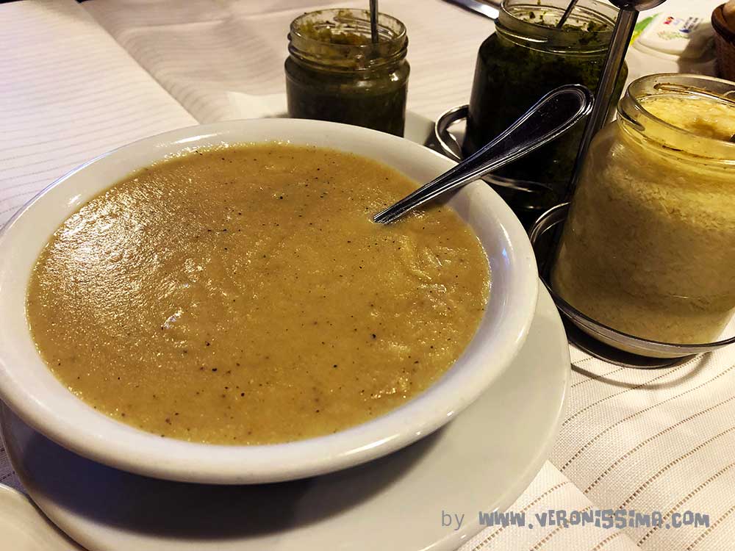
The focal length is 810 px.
the glass jar @ (348, 69) depth from viewpoint (inches): 15
the spot at (96, 190) depth (from camera) (inches): 13
camera depth of the jar rim @ (353, 17) (inches): 17
real distance the metal spoon @ (505, 146) to the jar rim @ (353, 17) (inches): 5
which farther the metal spoon @ (505, 146) vs the spot at (708, 247): metal spoon @ (505, 146)
the spot at (336, 131) camera depth (inches): 14
sensor-to-spot at (377, 348) distance (inches): 11
